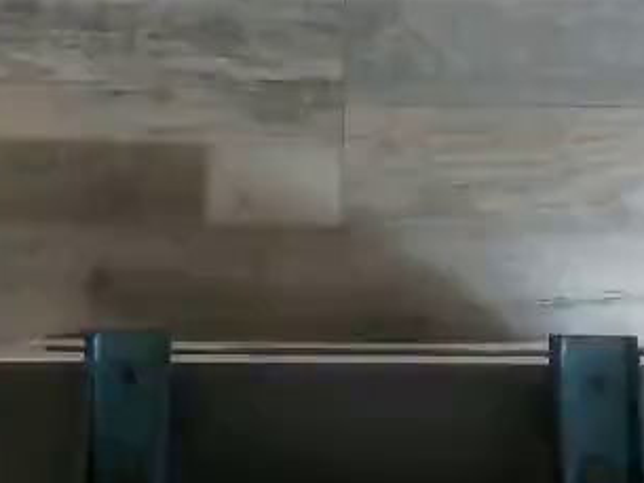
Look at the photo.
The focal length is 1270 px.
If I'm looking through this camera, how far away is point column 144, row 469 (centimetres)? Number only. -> 60.1
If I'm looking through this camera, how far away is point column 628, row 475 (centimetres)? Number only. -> 62.0
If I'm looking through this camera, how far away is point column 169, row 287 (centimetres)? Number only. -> 99.8
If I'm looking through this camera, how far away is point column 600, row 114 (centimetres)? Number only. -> 99.4
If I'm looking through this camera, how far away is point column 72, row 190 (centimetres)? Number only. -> 99.3
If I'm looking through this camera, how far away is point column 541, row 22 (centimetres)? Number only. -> 98.9
